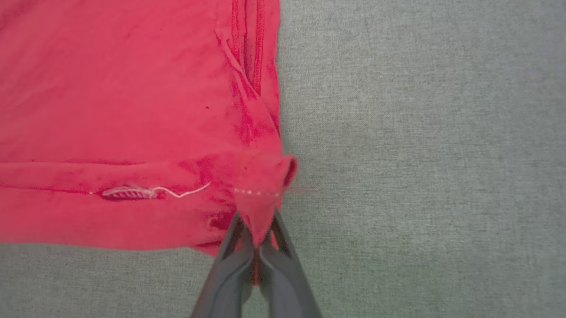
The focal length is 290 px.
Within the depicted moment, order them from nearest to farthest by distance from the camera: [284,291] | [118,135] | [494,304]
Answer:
[284,291] < [494,304] < [118,135]

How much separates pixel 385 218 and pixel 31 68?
10.99 inches

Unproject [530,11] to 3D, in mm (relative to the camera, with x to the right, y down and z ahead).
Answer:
(167, -100, 214)

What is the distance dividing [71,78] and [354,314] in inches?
9.74

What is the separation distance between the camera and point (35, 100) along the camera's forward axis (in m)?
0.201

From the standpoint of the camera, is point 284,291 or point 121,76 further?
point 121,76

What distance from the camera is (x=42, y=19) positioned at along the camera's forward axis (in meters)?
0.227

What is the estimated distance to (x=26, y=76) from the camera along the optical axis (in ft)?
0.686

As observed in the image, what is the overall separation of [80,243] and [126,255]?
0.032 meters

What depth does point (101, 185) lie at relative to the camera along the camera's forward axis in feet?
0.581

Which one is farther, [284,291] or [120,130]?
[120,130]

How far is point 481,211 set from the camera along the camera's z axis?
0.552 feet

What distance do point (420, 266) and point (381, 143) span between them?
7.0cm

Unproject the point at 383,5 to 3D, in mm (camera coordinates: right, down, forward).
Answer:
(71, -110, 220)

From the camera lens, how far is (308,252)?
0.551 ft

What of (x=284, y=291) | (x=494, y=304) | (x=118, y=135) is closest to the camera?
(x=284, y=291)

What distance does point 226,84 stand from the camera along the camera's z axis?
19.5 cm

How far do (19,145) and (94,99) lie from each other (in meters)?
0.063

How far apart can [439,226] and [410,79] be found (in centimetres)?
9.1

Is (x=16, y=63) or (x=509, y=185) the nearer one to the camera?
(x=509, y=185)

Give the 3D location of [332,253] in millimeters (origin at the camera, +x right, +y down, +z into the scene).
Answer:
(27, 52, 167)

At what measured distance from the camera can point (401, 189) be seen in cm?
17.4

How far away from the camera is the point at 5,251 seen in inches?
7.07
